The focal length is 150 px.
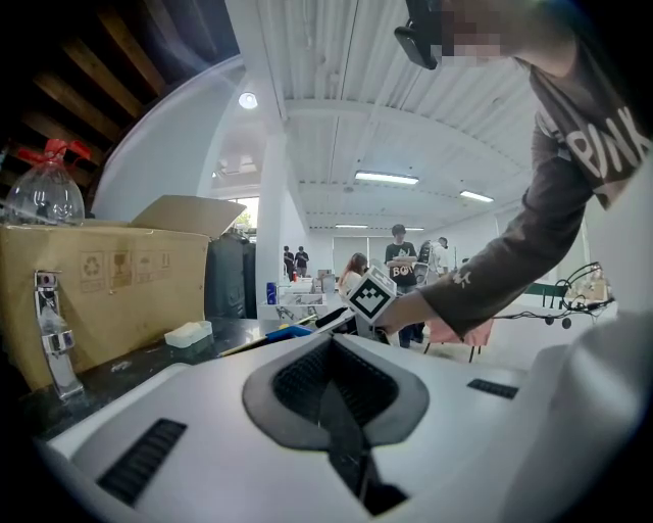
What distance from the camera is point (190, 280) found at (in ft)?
1.195

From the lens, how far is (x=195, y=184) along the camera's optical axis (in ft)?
1.973

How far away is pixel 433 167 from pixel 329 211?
2.790 m

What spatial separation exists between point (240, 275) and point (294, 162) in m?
2.212

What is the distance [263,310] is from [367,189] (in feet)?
10.923

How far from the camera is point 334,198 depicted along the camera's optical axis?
3.689 metres

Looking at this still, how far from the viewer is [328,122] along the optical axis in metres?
1.600

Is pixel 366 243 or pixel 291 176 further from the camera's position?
pixel 366 243

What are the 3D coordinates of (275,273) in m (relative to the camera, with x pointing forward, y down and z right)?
(1.447, 0.117, -0.520)

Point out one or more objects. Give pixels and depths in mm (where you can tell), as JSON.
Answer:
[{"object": "chrome tap", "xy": [54, 338]}, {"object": "squeegee", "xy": [291, 332], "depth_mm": 344}, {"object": "clear spray bottle", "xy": [46, 189]}]

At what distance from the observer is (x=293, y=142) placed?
76.05 inches

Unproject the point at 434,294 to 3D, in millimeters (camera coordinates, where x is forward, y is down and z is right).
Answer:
(247, 61, 191)

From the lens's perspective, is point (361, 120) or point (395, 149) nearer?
point (361, 120)

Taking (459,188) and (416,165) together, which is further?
(459,188)

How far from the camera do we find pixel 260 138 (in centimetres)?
243.5

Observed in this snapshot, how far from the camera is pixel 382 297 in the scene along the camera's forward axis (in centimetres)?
25.1

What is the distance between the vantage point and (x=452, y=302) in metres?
0.222

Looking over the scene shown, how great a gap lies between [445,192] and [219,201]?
4662mm
